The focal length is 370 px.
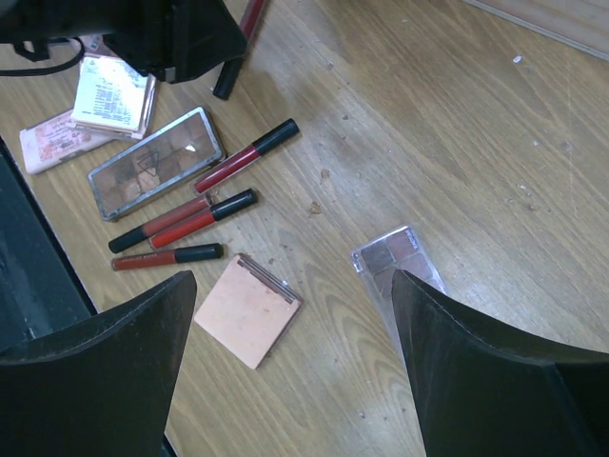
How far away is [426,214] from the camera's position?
0.281 m

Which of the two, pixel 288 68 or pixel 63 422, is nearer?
pixel 63 422

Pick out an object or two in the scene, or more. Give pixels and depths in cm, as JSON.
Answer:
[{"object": "big palette", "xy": [157, 161], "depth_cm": 33.0}, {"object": "peach compact", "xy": [247, 310], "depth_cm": 29.6}, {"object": "small palette", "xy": [386, 251], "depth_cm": 28.0}]

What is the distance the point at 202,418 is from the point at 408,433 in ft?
0.548

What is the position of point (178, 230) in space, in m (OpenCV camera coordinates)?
(-0.109, 0.000, 0.317)

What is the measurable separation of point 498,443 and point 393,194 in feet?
0.753

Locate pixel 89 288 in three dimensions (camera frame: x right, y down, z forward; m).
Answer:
(-0.202, 0.054, 0.345)

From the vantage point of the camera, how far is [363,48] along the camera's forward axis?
302 millimetres

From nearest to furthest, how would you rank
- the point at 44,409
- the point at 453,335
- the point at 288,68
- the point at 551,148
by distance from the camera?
the point at 44,409
the point at 453,335
the point at 551,148
the point at 288,68

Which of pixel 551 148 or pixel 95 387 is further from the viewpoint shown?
pixel 551 148

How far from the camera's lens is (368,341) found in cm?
28.3

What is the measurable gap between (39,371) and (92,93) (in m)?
0.335

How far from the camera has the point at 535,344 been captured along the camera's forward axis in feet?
0.247

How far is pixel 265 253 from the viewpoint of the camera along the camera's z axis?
30.8cm

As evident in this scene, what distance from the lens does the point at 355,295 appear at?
288mm

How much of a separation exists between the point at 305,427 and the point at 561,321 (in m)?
0.202

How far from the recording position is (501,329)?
0.281 feet

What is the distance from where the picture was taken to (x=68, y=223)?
35.6 cm
